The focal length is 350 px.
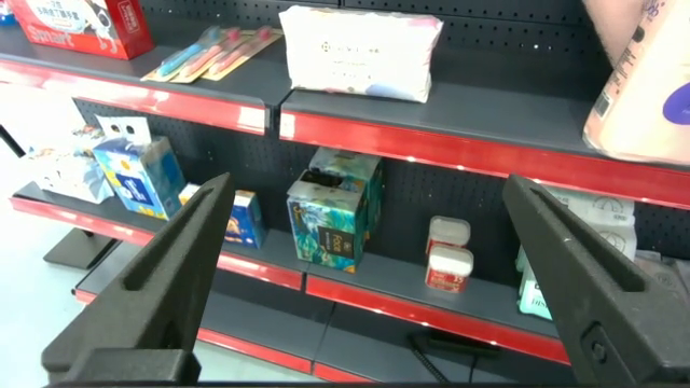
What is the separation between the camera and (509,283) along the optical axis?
72.4 cm

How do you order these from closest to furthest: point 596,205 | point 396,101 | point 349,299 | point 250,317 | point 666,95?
point 666,95, point 396,101, point 596,205, point 349,299, point 250,317

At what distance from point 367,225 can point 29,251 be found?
1433 mm

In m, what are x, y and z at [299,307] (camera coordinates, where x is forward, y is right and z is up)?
(1.031, -0.129, -0.311)

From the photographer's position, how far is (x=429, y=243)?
0.734 m

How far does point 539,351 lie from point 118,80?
34.28 inches

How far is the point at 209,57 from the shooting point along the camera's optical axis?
0.567 m

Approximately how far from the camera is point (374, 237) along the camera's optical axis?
2.645ft

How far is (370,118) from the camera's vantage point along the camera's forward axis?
1.479 ft

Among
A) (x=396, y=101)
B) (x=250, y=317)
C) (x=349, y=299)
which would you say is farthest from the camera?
(x=250, y=317)

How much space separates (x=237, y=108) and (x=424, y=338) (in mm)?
799

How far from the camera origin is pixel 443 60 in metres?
0.582

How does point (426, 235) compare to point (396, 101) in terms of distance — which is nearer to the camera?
point (396, 101)

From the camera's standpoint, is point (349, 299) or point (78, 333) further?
point (349, 299)

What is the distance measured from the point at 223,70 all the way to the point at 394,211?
495mm

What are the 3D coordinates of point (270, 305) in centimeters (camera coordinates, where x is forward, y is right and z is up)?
(103.5, -21.6, -30.6)

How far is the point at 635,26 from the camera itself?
38.4 cm

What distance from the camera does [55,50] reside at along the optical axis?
0.609 m

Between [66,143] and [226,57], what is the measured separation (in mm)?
620

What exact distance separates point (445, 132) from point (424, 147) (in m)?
0.031

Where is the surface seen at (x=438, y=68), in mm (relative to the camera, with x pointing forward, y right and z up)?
(563, 154, 217)

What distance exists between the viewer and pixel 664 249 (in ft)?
2.414

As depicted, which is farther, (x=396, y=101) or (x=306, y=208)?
(x=306, y=208)
